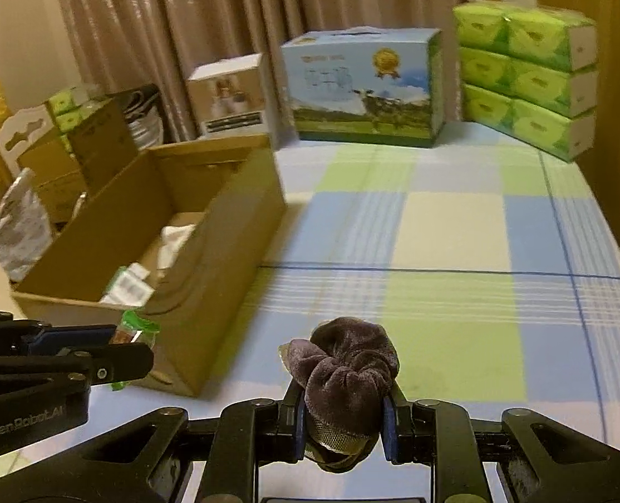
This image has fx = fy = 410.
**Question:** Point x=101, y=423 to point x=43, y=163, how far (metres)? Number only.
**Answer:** 1.159

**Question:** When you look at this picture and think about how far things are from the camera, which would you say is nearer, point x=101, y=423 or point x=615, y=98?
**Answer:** point x=101, y=423

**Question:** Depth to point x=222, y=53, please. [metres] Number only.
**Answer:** 1.654

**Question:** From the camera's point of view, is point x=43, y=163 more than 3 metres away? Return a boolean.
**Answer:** false

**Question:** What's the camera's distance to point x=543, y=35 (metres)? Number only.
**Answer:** 0.520

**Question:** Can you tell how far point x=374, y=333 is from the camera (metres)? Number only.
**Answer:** 0.140

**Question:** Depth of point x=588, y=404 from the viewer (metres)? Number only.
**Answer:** 0.298

